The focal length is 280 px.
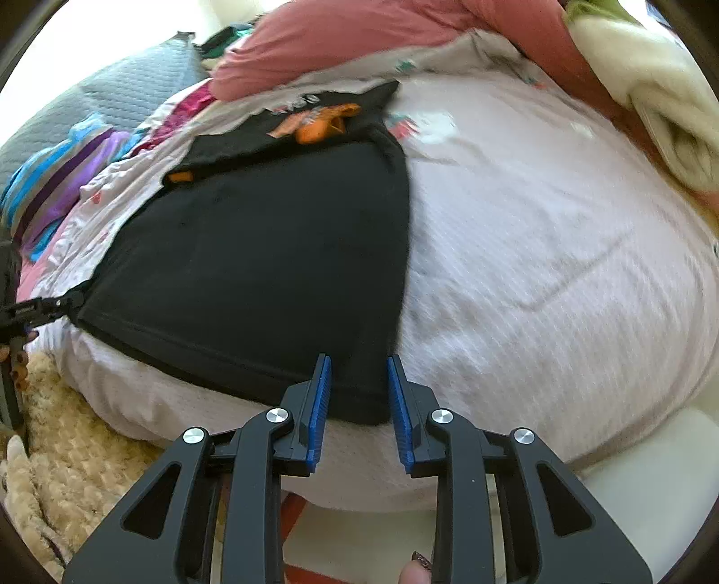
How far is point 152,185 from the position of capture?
16.60 inches

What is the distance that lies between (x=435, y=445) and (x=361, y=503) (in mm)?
85

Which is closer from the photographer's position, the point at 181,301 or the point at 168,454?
the point at 168,454

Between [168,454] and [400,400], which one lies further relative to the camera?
[400,400]

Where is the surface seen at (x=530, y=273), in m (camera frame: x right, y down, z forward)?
(0.097, -0.012, 0.132)

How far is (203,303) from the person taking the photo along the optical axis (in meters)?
0.169

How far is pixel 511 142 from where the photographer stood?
0.206 metres

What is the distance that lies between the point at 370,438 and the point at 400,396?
46 mm

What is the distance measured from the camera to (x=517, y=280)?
0.133 meters

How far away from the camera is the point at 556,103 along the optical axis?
0.247 metres

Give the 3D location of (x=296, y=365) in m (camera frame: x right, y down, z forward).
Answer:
(-0.031, 0.036, 0.134)

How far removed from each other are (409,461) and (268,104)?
0.657m

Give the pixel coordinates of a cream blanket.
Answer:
(664, 103)

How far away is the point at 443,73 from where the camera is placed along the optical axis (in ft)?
1.257

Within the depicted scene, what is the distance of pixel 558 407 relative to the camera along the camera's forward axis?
102 millimetres

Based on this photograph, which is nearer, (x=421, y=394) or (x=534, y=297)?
(x=421, y=394)

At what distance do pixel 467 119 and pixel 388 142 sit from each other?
11.0cm

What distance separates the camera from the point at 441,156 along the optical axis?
0.209 meters
